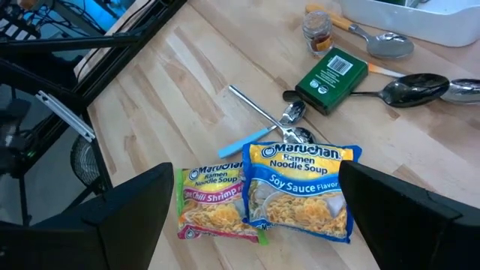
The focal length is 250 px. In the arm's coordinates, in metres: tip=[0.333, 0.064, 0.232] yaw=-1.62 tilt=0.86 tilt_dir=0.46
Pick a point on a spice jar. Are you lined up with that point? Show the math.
Spice jar: at (317, 22)
Where the gripper would land if it went straight down: (337, 205)
Offset right in the picture ≈ 0.009 m, ignoring height (the point only appears left of the landing spot because of the viewpoint)
Offset up in the picture ≈ 0.243 m
Picture right, in the arm's axes = (cos(yaw), sin(yaw)) = (cos(-1.62), sin(-1.62)) = (-0.049, -0.999)
Picture up, in the arm's axes = (-sin(yaw), cos(yaw)) = (0.999, -0.049)
Move = offset right × picture right + offset up × picture up = 0.009 × (-0.049, -0.999) + 0.243 × (0.999, -0.049) = (0.242, -0.021) m
Target = tip + move = (0.333, 0.064) + (0.242, -0.021) = (0.575, 0.043) m
Distance to move = √(0.242² + (-0.021)²) = 0.243 m
Lined up (within 0.02 m)? 0.243 ≥ 0.02, so no
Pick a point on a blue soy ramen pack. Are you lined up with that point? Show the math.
Blue soy ramen pack: at (294, 199)
Where the gripper would land if it went straight down: (337, 205)
Offset right in the picture ≈ -0.045 m
Offset up in the picture ≈ 0.008 m
Picture right, in the arm's axes = (cos(yaw), sin(yaw)) = (cos(-1.62), sin(-1.62)) = (-0.049, -0.999)
Picture up, in the arm's axes = (-sin(yaw), cos(yaw)) = (0.999, -0.049)
Move = offset right × picture right + offset up × picture up = -0.045 × (-0.049, -0.999) + 0.008 × (0.999, -0.049) = (0.010, 0.045) m
Target = tip + move = (0.333, 0.064) + (0.010, 0.045) = (0.343, 0.109) m
Distance to move = √(0.010² + 0.045²) = 0.046 m
Lined up (within 0.02 m)? 0.046 ≥ 0.02, so no
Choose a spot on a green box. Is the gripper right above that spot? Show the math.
Green box: at (339, 72)
Where the gripper would land if it went straight down: (337, 205)
Offset right in the picture ≈ 0.025 m
Offset up in the picture ≈ 0.172 m
Picture right, in the arm's axes = (cos(yaw), sin(yaw)) = (cos(-1.62), sin(-1.62)) = (-0.049, -0.999)
Picture up, in the arm's axes = (-sin(yaw), cos(yaw)) = (0.999, -0.049)
Move = offset right × picture right + offset up × picture up = 0.025 × (-0.049, -0.999) + 0.172 × (0.999, -0.049) = (0.171, -0.033) m
Target = tip + move = (0.333, 0.064) + (0.171, -0.033) = (0.504, 0.031) m
Distance to move = √(0.171² + (-0.033)²) = 0.174 m
Lined up (within 0.02 m)? 0.174 ≥ 0.02, so no
